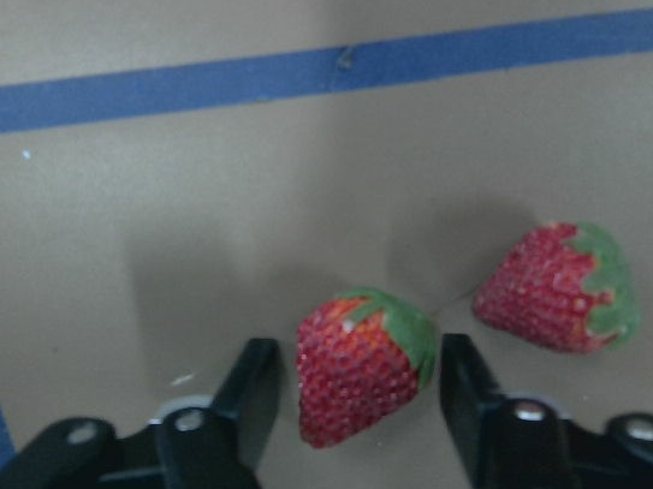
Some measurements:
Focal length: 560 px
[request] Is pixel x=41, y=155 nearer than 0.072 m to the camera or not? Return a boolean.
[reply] False
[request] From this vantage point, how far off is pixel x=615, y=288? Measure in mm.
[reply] About 124 mm.
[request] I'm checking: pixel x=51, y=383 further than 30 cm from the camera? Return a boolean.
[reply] False
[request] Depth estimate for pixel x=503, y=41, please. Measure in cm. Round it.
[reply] About 13 cm.
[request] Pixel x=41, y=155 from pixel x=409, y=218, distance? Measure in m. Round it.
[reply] About 0.09 m.
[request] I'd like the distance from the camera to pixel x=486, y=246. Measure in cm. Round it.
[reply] About 15 cm.
